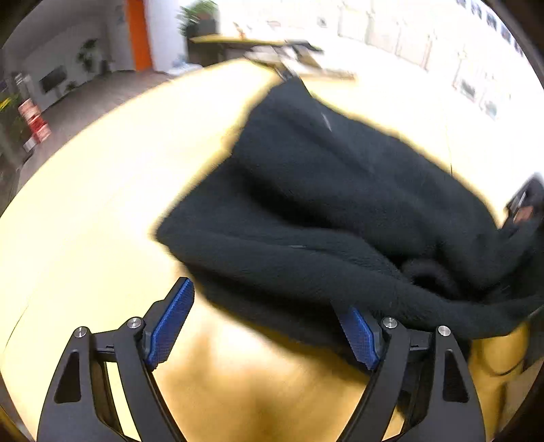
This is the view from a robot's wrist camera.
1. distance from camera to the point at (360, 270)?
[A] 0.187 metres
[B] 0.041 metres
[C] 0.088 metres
C
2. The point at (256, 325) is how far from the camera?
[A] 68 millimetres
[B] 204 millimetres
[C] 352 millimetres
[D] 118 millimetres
D
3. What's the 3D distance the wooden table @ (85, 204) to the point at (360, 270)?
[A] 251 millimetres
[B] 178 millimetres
A
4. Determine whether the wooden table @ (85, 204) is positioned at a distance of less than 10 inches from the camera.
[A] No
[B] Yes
B
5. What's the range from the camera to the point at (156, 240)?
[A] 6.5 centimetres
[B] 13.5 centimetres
B
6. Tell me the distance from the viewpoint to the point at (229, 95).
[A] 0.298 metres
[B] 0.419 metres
A
